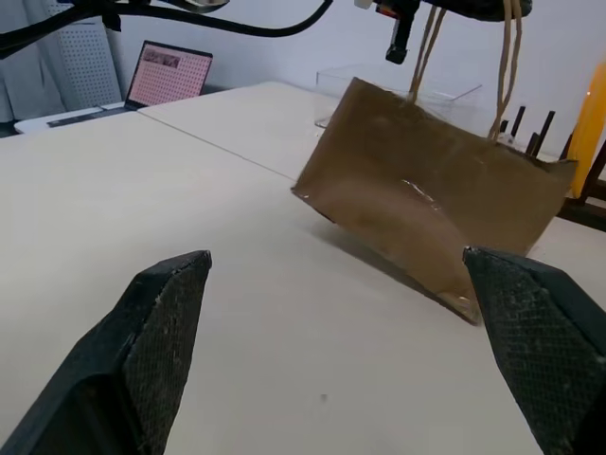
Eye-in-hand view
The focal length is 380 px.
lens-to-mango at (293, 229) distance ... No mango visible.
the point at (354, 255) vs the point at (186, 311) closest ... The point at (186, 311).
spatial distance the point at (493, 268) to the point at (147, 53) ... 124.1 cm.
